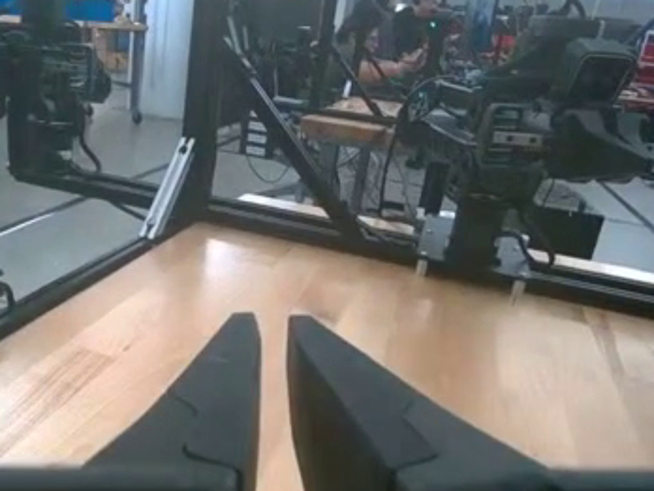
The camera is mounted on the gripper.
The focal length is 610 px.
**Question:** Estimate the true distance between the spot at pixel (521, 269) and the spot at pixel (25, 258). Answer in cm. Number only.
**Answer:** 245.4

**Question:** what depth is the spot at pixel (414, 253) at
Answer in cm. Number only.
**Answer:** 76.8

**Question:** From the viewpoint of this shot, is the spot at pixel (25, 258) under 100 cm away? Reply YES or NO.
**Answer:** NO

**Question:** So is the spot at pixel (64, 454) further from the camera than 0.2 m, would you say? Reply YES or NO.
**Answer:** YES

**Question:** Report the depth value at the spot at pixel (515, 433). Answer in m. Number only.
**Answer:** 0.462

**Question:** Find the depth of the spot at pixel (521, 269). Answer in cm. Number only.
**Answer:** 75.4

